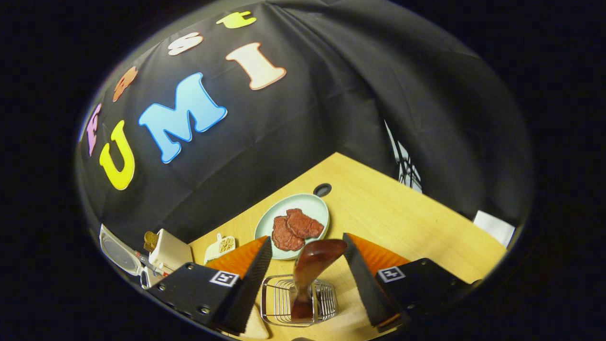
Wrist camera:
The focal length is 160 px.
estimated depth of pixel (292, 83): 21 in
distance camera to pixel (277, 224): 14 in
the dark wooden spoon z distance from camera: 3 in
